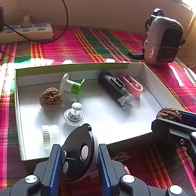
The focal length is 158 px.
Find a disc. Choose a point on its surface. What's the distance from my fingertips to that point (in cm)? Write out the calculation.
Where the fingertips would meet: pixel (78, 149), depth ≈ 13.1 cm
Disc: pixel (78, 156), depth ≈ 11.3 cm
Ahead = object depth - fingertip depth = 11.3 - 13.1 = -1.8 cm
Right of the fingertips ≈ 0.0 cm
Down from the fingertips ≈ 0.1 cm
Straight-line distance = sqrt(ahead^2 + right^2 + down^2) = sqrt((-1.8)^2 + 0.0^2 + 0.1^2) = 1.8 cm
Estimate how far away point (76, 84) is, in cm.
22.3
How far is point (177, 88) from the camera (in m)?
0.319
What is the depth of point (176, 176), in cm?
17.0
